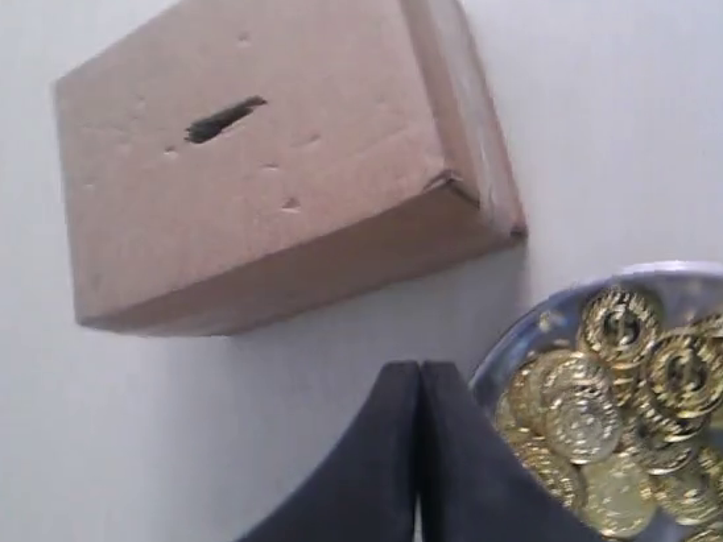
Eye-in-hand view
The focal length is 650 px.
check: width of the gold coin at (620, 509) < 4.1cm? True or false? True.
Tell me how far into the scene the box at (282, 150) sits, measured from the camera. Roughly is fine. 25cm, roughly.
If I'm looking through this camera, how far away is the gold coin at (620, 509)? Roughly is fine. About 28cm.
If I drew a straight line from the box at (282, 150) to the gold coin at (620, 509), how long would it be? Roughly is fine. It's about 20cm.
